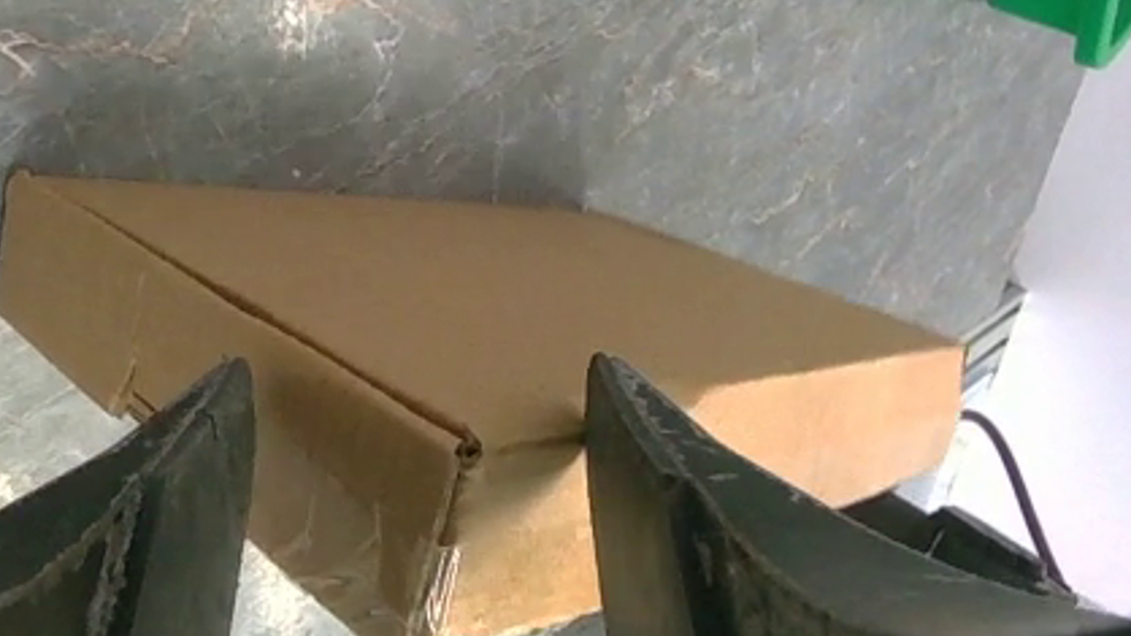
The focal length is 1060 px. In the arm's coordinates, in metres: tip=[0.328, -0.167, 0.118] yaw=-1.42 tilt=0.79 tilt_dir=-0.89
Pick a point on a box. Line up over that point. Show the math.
Box: pixel (418, 339)
Where the gripper would land: (413, 379)
Gap right in the picture ~ 0.012 m
Gap up in the picture ~ -0.006 m (measured in the arm's xy plane; from this camera angle, the point appears above the landing spot)
Picture right, in the arm's axes = (cos(yaw), sin(yaw)) = (cos(-1.42), sin(-1.42)) = (0.150, -0.989)
Picture up, in the arm's axes = (-sin(yaw), cos(yaw)) = (0.989, 0.150)
Move = gap right * picture right + gap up * picture up = 0.012 * (0.150, -0.989) + (-0.006) * (0.989, 0.150) = (-0.004, -0.013) m
New position = tip + move = (0.328, -0.167) + (-0.004, -0.013) = (0.324, -0.180) m
Distance to move = sqrt((-0.004)**2 + (-0.013)**2) = 0.014 m
Already lined up (within 0.02 m)? 0.014 < 0.02, so yes
